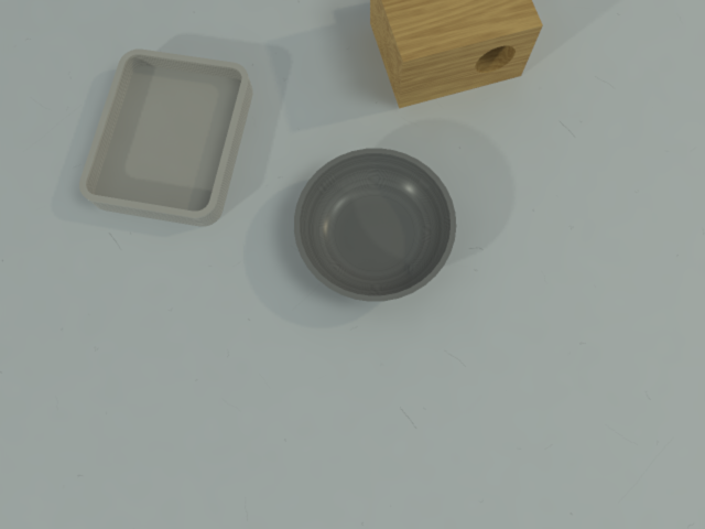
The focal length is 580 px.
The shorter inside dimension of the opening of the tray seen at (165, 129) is 2.8 inches.
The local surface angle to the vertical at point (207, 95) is 90°.
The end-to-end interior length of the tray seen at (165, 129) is 3.6 inches.
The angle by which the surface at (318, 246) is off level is 45°.
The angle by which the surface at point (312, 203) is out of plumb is 34°.
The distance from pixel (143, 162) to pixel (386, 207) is 5.7 inches.
